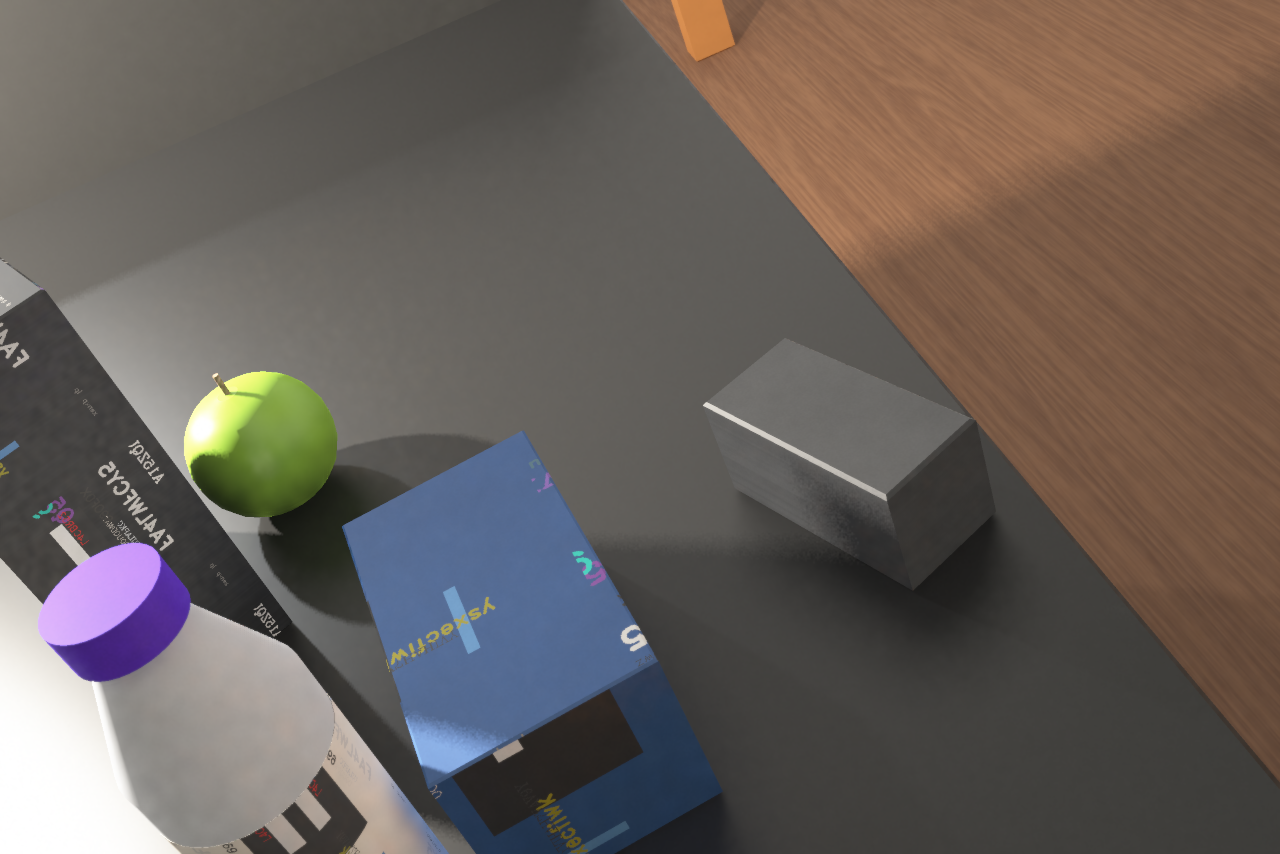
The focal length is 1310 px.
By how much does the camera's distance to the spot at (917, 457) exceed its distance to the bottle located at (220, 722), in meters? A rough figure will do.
0.11
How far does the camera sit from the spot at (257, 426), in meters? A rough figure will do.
0.54
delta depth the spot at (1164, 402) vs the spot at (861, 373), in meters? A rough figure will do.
0.96
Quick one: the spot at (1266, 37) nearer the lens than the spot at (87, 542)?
Nope
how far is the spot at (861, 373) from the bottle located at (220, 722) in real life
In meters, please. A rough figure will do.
0.24
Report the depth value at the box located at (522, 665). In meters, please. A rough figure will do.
0.37
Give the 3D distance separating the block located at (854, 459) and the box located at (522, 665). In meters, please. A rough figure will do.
0.13
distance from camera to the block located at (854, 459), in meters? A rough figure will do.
0.42
